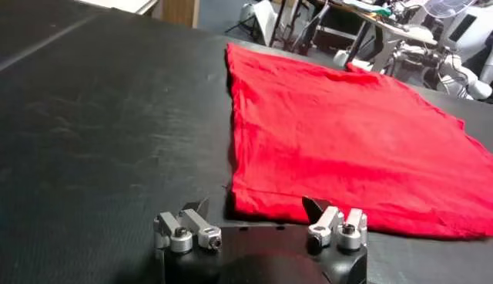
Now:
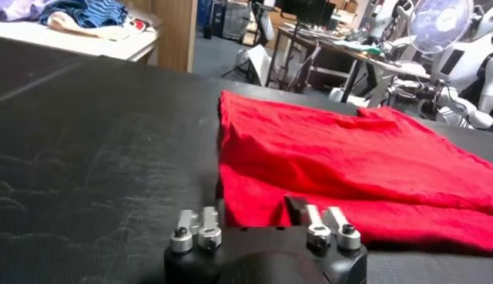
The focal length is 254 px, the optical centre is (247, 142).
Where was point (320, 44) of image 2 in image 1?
[329, 2]
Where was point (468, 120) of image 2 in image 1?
[467, 89]
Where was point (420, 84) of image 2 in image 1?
[426, 50]
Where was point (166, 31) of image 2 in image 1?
out of view
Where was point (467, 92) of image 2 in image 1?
[472, 62]
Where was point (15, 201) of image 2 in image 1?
[70, 132]
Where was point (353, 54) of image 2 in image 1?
[361, 15]
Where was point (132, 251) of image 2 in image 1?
[162, 172]
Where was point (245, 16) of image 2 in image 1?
out of view
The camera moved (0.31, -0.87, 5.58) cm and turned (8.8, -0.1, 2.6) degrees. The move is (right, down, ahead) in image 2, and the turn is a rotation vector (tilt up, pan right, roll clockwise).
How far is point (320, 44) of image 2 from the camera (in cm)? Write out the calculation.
Same point in image 1: (329, 2)
Lens distortion: small
With the camera's turn undone = (329, 2) rotated by (-8.8, 0.1, -2.6) degrees = (319, 46)
Parallax in y = 46 - 44 = 2 px, too small to triangulate
Depth by eye: about 209.6 cm
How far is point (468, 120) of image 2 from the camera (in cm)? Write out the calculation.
Same point in image 1: (467, 89)
Lens distortion: small
With the camera's turn undone = (467, 89) rotated by (-8.8, 0.1, -2.6) degrees = (461, 119)
Parallax in x = 461 - 468 = -7 px, too small to triangulate
Depth by eye: about 156.4 cm
